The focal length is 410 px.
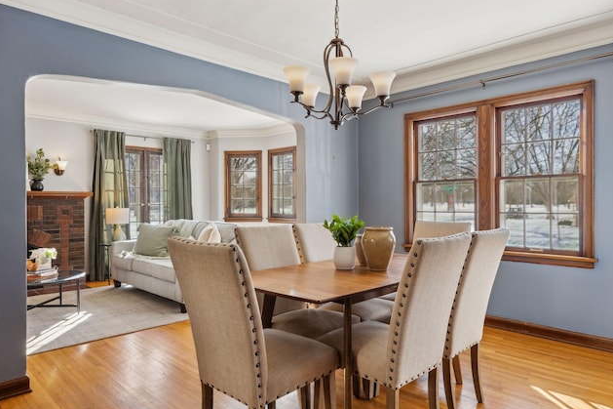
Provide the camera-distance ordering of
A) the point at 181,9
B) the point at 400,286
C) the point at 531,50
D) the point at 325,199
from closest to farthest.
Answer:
the point at 400,286
the point at 181,9
the point at 531,50
the point at 325,199

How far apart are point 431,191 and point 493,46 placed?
60.1 inches

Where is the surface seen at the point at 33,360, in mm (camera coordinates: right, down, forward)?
(-2091, 1196, 3130)

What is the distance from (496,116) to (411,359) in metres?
2.93

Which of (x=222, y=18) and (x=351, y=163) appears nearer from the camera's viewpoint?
(x=222, y=18)

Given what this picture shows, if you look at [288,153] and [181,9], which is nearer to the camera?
[181,9]

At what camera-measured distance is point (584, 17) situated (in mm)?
3072

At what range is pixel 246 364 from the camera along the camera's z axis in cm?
160

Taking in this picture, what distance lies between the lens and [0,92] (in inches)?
99.8

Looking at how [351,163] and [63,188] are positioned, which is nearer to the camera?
[351,163]

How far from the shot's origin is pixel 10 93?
2571mm

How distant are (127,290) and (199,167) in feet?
9.17

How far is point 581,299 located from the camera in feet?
11.1

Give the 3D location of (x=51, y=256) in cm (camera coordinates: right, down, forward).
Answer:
(-263, 53, 422)

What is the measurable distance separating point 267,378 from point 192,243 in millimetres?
621

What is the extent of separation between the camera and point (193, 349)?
3.38 metres

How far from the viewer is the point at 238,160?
7554mm

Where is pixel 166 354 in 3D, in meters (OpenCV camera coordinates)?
(-1.12, 1.20, 3.26)

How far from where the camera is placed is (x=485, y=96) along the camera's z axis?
3.93m

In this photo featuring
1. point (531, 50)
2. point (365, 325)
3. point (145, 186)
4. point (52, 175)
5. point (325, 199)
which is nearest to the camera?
point (365, 325)

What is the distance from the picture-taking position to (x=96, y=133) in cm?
636

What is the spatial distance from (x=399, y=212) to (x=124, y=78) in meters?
3.04

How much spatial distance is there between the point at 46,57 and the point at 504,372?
3.78 metres
